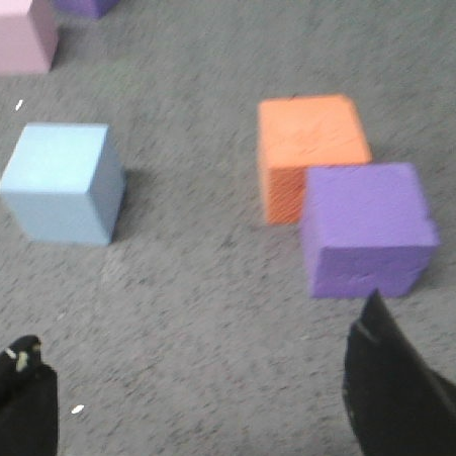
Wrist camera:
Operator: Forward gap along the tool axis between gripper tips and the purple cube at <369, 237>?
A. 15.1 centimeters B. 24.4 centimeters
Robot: A
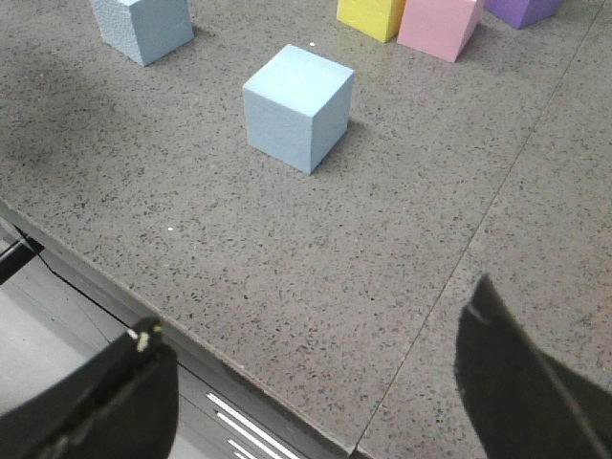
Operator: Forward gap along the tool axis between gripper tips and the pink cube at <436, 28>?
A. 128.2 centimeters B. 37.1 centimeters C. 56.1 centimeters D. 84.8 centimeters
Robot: B
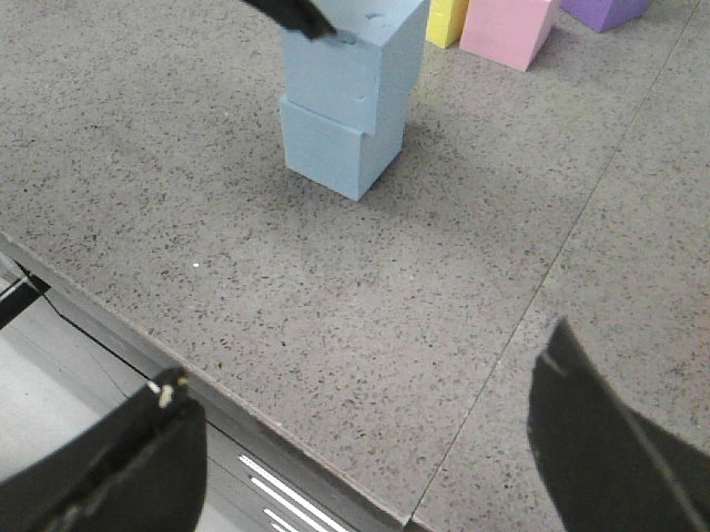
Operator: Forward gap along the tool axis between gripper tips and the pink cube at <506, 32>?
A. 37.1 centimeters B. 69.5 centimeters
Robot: A
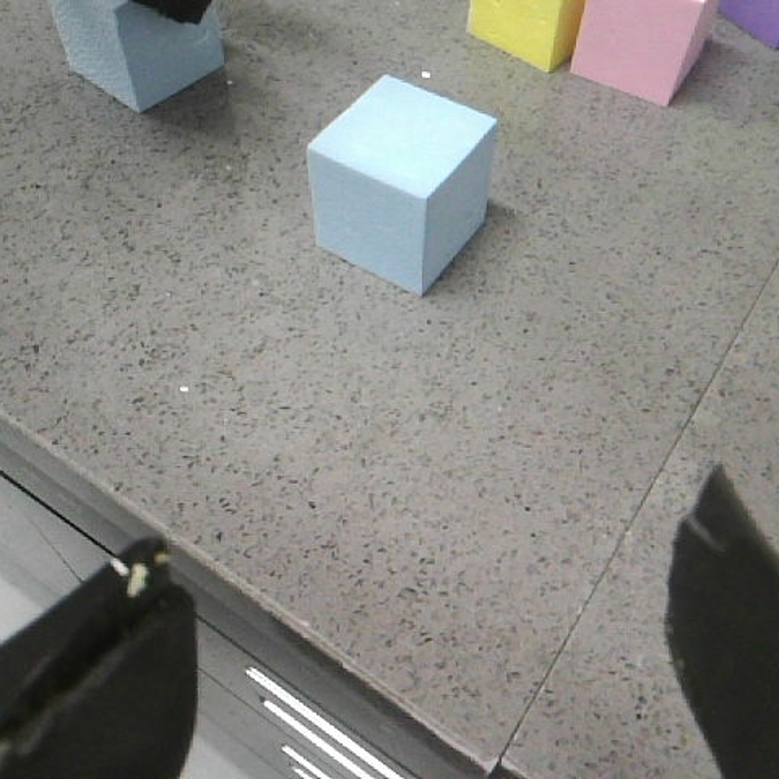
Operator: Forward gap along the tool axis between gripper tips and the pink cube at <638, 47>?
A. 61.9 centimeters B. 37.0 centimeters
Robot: B
